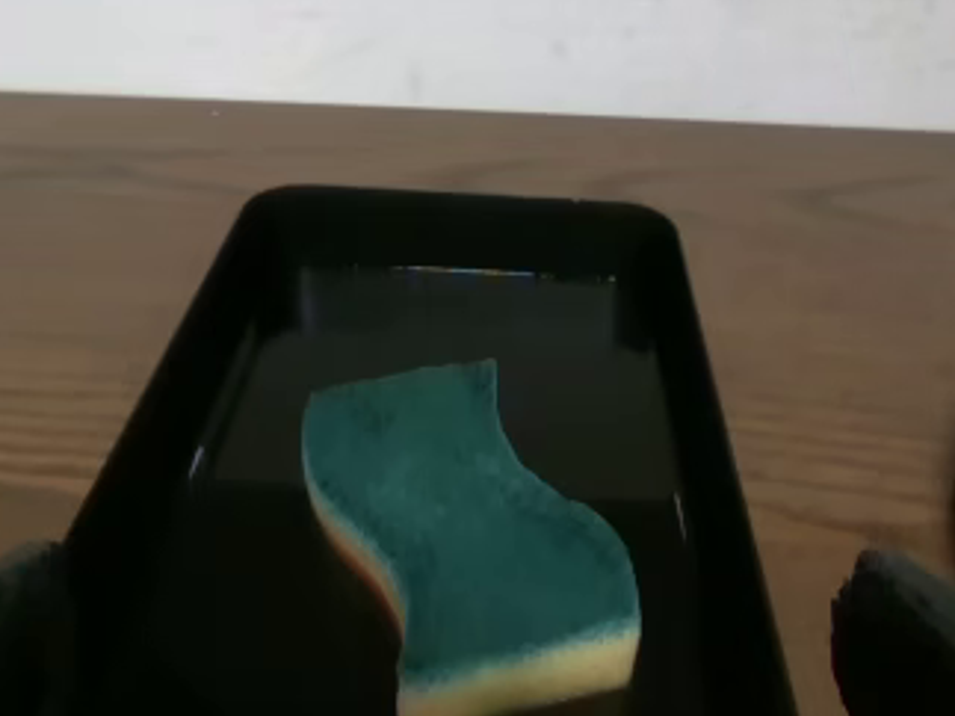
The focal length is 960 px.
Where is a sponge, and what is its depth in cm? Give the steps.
Position in the image: (495, 560)
Edge pixels: (367, 579), (571, 500)
Span in pixels = sqrt((571 - 367)**2 + (579 - 500)**2) = 219 px
Actual span ~ 6.4 cm
Depth = focal length * actual span / span in pixels = 960 * 6.4 / 219 = 28.1 cm
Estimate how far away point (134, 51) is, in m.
0.587
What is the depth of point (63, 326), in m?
0.408
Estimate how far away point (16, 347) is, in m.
0.393
